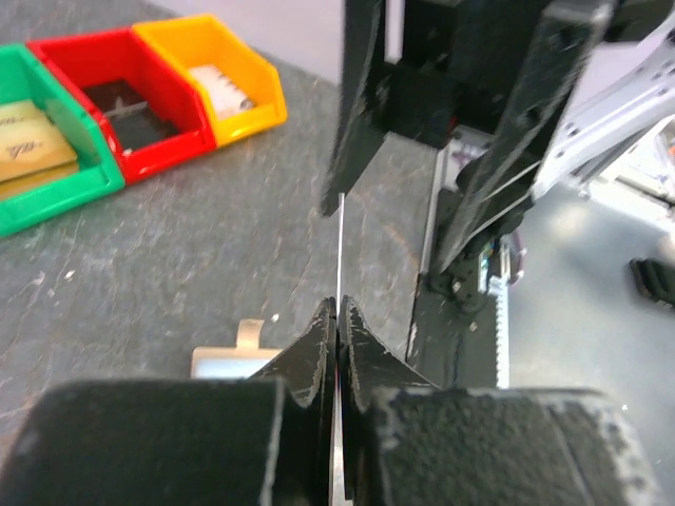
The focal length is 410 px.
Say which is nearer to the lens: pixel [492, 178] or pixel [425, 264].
pixel [492, 178]
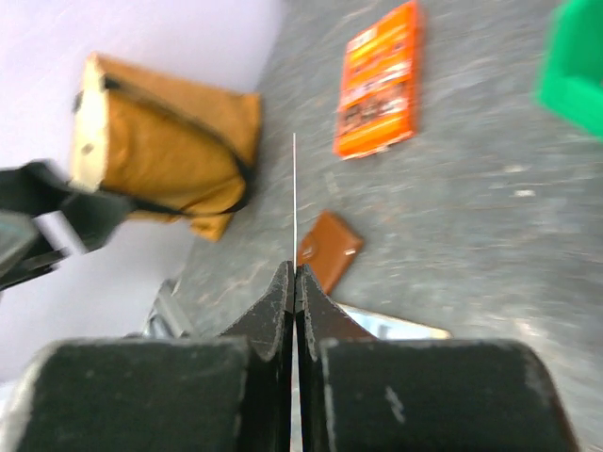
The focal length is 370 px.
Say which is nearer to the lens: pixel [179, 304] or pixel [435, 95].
pixel [435, 95]
